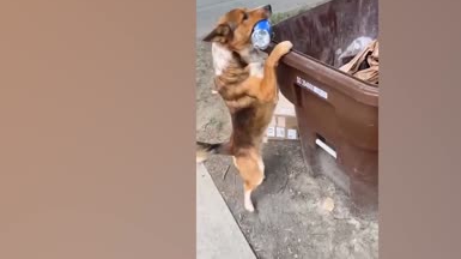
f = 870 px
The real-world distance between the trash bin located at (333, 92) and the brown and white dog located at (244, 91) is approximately 0.39 metres.
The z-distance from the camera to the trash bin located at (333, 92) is 3.76 metres.
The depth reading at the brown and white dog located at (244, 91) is 3.83 metres.
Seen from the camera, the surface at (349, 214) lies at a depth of 3.73 metres.
